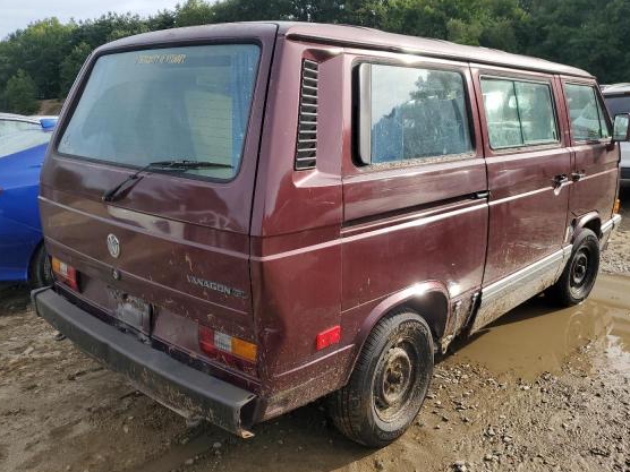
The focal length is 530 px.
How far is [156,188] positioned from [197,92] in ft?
1.56

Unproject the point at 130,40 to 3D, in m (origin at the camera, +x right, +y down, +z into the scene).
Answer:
(-0.99, -1.06, 2.88)

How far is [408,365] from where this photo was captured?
2.89 metres

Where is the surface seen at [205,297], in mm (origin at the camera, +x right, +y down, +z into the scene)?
(-455, 255, 2242)

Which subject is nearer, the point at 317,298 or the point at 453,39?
the point at 317,298

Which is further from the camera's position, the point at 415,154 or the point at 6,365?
the point at 6,365

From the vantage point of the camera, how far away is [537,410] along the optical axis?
3164 millimetres

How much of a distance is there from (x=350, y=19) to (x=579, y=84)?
63.6 meters

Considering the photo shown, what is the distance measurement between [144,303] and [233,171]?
884 mm

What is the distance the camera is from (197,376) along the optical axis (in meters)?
2.32

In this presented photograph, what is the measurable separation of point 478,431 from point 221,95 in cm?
226

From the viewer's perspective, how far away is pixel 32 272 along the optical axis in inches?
177

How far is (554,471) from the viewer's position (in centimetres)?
266

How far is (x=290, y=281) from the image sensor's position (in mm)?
2116

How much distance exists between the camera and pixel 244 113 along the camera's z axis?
2.18 metres

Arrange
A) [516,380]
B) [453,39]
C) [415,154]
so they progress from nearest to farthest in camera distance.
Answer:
[415,154], [516,380], [453,39]

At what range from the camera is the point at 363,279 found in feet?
7.98

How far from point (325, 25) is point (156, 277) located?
4.46 ft

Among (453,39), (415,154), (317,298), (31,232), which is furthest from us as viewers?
(453,39)

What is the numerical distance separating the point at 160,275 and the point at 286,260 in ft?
2.16

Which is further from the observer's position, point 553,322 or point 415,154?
point 553,322

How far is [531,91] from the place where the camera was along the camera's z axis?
12.3 ft

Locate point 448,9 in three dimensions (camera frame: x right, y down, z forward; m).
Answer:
(11.32, -19.27, 44.52)
